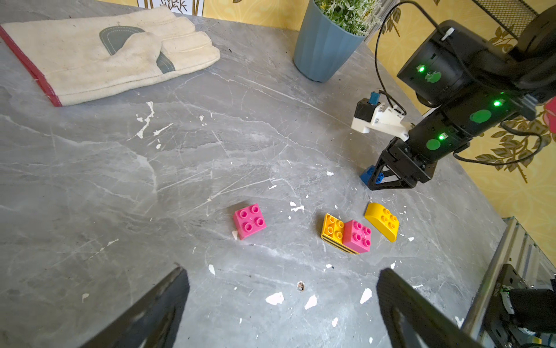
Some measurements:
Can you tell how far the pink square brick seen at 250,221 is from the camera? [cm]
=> Roughly 23.7 centimetres.
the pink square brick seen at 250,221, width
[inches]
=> Roughly 1.3 inches.
